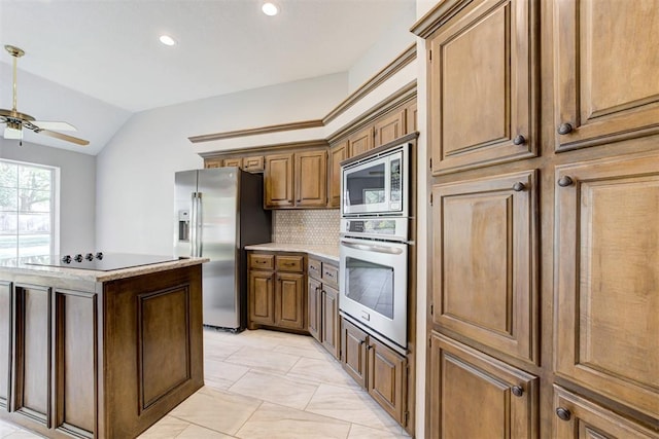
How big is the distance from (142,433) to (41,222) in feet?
15.8

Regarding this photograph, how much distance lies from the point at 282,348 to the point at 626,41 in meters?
3.22

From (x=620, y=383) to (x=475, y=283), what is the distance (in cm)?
50

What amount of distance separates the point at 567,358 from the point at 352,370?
1706mm

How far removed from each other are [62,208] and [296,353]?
15.8 feet

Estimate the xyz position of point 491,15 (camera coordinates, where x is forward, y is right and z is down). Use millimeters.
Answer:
(1162, 626, -787)

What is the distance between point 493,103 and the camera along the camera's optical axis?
1.17m

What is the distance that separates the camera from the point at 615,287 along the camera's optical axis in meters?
0.85

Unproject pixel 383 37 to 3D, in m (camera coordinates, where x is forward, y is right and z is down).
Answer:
(3.09, 0.56, -1.87)

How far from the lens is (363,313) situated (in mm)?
2203

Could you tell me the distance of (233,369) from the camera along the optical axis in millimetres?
2678

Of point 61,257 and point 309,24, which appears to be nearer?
point 61,257

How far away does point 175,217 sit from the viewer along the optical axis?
150 inches

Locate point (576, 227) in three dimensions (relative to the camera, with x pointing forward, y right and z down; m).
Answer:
(0.93, 0.76, 0.03)

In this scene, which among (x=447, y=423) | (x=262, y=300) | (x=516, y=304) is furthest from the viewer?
(x=262, y=300)

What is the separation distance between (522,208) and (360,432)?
1.68m

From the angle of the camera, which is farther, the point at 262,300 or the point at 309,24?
the point at 262,300

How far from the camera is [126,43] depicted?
321cm

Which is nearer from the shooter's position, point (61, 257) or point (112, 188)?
point (61, 257)

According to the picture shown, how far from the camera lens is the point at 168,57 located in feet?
11.4

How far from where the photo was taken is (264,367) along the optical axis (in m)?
2.72

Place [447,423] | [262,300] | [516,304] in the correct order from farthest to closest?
[262,300] → [447,423] → [516,304]

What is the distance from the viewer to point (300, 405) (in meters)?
2.17
